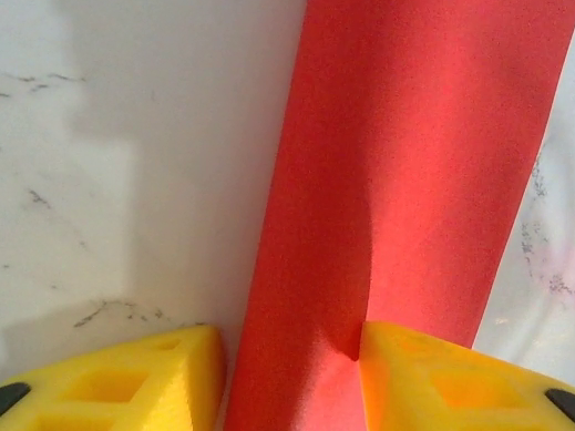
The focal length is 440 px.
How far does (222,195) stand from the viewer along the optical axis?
0.082 metres

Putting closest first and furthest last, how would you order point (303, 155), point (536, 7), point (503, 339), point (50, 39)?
point (50, 39)
point (303, 155)
point (536, 7)
point (503, 339)

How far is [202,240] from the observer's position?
0.270 ft

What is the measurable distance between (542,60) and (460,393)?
9.4cm

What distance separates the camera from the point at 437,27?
9.0 centimetres

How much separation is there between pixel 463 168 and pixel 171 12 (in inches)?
3.11

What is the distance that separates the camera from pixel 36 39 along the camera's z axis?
0.060m

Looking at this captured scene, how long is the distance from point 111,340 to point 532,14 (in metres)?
0.123

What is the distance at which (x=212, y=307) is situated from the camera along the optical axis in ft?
0.288

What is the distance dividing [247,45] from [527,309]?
138 mm

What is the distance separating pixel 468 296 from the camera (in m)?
0.130

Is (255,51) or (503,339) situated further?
(503,339)

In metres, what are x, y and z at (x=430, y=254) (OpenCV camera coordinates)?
(0.037, 0.010, 0.113)

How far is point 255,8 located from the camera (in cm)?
7.5

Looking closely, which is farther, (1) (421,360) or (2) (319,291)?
(2) (319,291)

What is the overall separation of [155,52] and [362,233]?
5.5 cm

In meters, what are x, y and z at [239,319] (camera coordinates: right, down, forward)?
(-0.010, 0.022, 0.093)

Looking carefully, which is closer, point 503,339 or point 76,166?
point 76,166

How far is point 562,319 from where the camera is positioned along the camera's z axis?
0.173 metres

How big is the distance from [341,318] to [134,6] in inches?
2.90

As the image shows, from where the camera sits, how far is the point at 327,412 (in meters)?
0.106

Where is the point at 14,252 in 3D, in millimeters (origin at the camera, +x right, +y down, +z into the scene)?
(-42, 6, 67)

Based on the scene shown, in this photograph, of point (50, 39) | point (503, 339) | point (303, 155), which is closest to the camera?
point (50, 39)
